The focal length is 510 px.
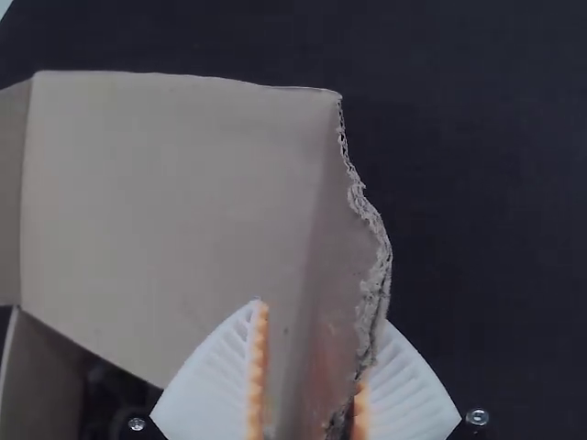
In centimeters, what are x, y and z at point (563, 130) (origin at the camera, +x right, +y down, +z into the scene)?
(15.9, -6.1, 26.1)

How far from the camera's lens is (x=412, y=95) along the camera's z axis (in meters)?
0.299

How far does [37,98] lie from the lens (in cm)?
20.9

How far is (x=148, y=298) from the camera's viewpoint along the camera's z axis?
0.628 feet

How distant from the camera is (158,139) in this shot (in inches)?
7.11

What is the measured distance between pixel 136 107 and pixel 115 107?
0.040 feet

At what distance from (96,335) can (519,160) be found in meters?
0.243

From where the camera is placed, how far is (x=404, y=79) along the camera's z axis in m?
0.303

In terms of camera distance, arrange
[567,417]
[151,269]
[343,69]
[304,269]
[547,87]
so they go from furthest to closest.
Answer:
[343,69]
[547,87]
[567,417]
[151,269]
[304,269]

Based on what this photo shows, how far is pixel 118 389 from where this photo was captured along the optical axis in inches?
11.20

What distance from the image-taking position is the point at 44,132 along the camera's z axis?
0.208 m

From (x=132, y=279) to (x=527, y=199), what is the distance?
210mm

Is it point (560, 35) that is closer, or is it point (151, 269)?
point (151, 269)

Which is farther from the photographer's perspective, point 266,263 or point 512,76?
point 512,76

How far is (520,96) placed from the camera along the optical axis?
0.276 meters

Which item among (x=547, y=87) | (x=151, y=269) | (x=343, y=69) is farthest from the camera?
(x=343, y=69)

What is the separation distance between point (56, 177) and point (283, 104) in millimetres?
119

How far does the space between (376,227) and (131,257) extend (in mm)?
131

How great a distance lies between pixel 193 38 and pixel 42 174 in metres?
0.211

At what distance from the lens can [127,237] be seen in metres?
0.193

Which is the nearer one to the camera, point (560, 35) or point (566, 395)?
point (566, 395)

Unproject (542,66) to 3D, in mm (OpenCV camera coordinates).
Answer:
(157, -107, 276)

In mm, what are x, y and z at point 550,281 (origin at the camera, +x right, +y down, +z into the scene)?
(136, 28, 243)
